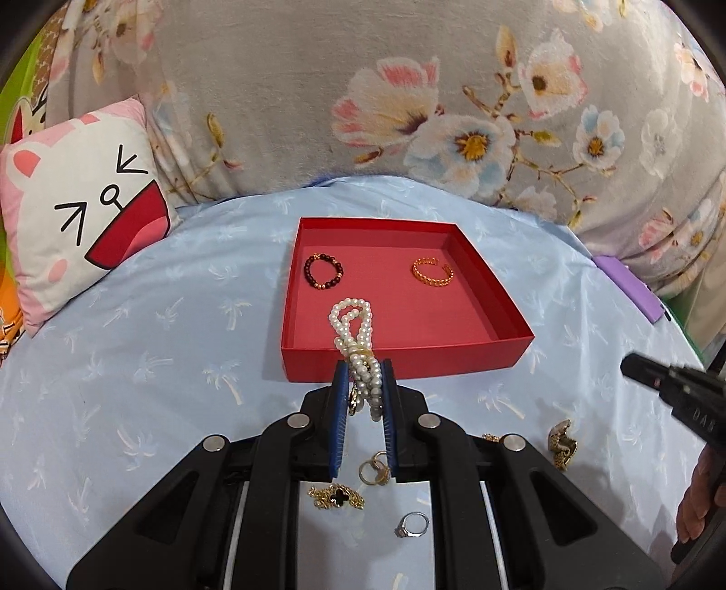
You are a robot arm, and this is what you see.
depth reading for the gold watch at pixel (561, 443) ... 189 mm
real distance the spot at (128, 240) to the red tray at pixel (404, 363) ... 453 mm
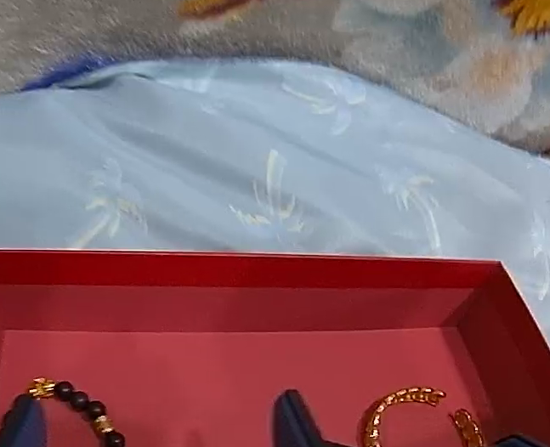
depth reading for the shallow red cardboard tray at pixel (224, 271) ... 212 mm
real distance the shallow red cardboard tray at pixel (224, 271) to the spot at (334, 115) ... 139 mm
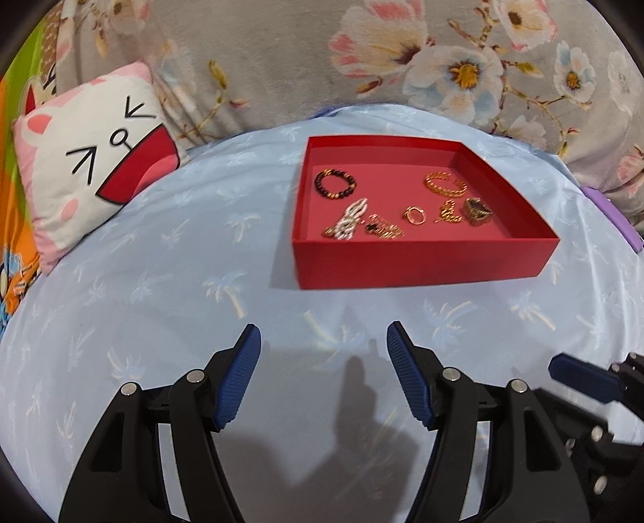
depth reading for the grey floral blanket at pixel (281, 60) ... 337 mm
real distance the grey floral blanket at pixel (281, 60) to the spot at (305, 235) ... 364 mm
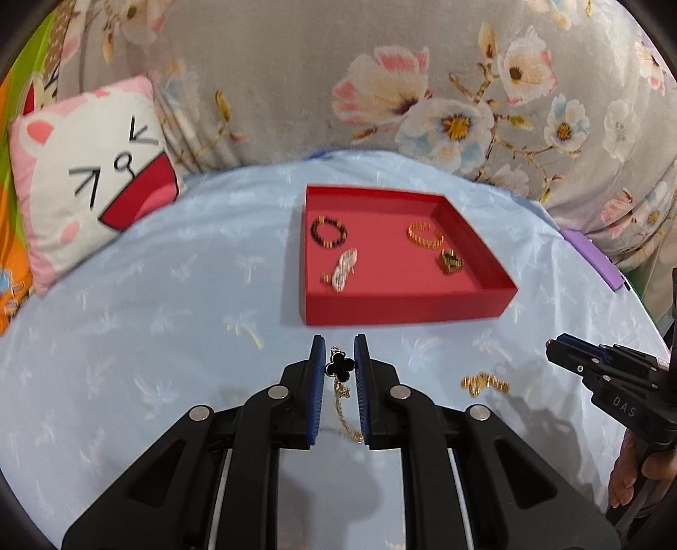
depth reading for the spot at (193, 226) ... 357 mm
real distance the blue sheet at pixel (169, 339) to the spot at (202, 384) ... 66 mm
